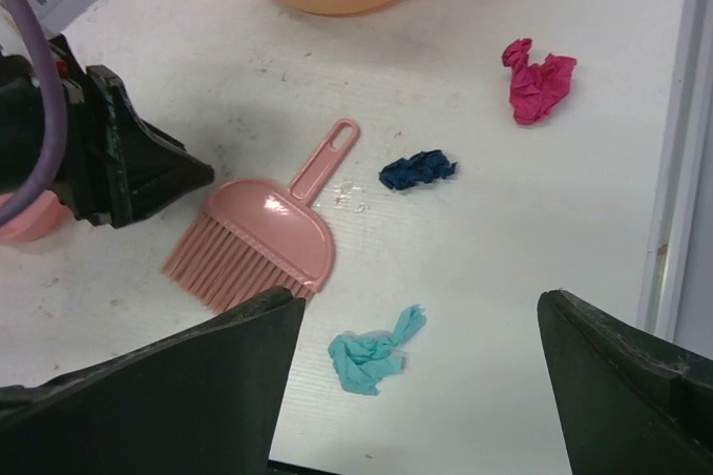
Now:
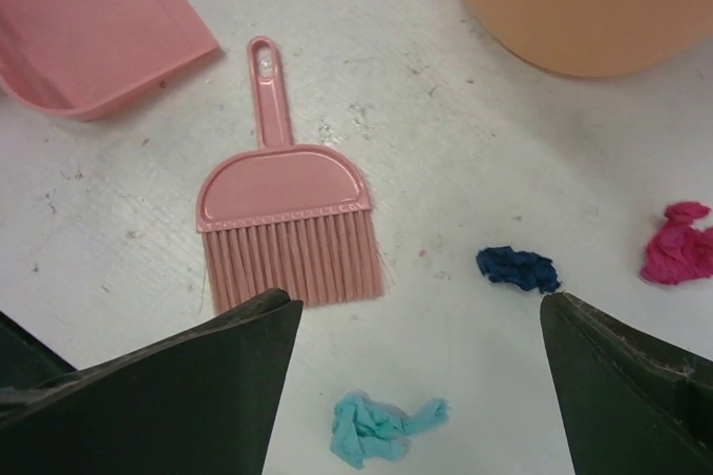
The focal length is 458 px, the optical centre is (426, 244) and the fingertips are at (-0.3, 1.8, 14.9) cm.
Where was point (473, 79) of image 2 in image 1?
[309, 51]
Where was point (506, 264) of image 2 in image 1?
[401, 170]
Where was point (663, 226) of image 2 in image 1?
[512, 76]
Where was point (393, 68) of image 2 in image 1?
[246, 77]
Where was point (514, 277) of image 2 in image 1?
[412, 176]
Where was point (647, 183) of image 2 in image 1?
[485, 52]
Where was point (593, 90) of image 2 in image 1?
[405, 9]
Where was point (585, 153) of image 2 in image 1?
[425, 58]
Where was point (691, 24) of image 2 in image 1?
out of view
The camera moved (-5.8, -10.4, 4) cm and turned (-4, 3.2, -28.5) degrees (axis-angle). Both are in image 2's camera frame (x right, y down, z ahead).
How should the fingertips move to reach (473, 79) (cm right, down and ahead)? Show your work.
In image 1: (309, 51)
Lens distortion: small
With the camera's turn undone = (309, 51) rotated by (4, -3.2, 28.5) degrees = (398, -30)
Shift in y = -30 − 79 = -109 px
Pixels from centre = -30 − 244 = -274 px
Depth = (focal length × move down − pixels from centre × move ahead) / shift = (458 × (-10.4) − (-274) × 4) / (-109) = (-4763.2 − (-1096)) / (-109) = -3667.2 / (-109) = 33.6 cm
Right of the camera = (x − centre x) × depth / focal length = (473 − 426) × 33.6 / 458 = 3.4 cm
Down from the camera = (y − centre y) × depth / focal length = (79 − 244) × 33.6 / 458 = -12.1 cm
Offset = (right, down, depth) − fingertips = (3.4, -12.1, 33.6) − (-0.3, 1.8, 14.9) = (3.7, -13.9, 18.7) cm
Between the fingers? no
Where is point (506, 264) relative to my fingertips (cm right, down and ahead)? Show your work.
In image 1: (401, 170)
Lens distortion: small
With the camera's turn undone = (401, 170) rotated by (4, -3.2, 28.5) degrees = (423, 129)
Shift in y = 129 − 264 = -135 px
Pixels from centre = 129 − 244 = -115 px
Depth = (focal length × move down − pixels from centre × move ahead) / shift = (458 × (-10.4) − (-115) × 4) / (-135) = (-4763.2 − (-460)) / (-135) = -4303.2 / (-135) = 31.9 cm
Right of the camera = (x − centre x) × depth / focal length = (506 − 426) × 31.9 / 458 = 5.6 cm
Down from the camera = (y − centre y) × depth / focal length = (264 − 244) × 31.9 / 458 = 1.4 cm
Offset = (right, down, depth) − fingertips = (5.6, 1.4, 31.9) − (-0.3, 1.8, 14.9) = (5.9, -0.4, 17.0) cm
Between the fingers? no
